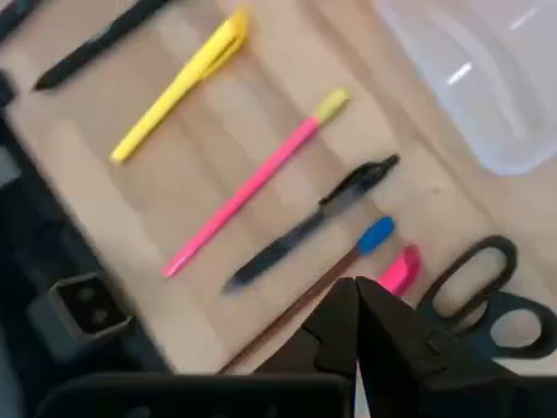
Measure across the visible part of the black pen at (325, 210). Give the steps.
Actual size ≈ 13.9 cm
Opposite edges: (230, 292), (390, 155)
Size in pixels = √((390 − 230)² + (292 − 155)²) = 211 px
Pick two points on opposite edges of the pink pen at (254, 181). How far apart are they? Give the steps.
Actual size ≈ 17.5 cm
Opposite edges: (164, 273), (345, 91)
Size in pixels = √((345 − 164)² + (273 − 91)²) = 257 px
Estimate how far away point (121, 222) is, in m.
0.293
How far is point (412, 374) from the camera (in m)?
0.060
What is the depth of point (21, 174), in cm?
31.8
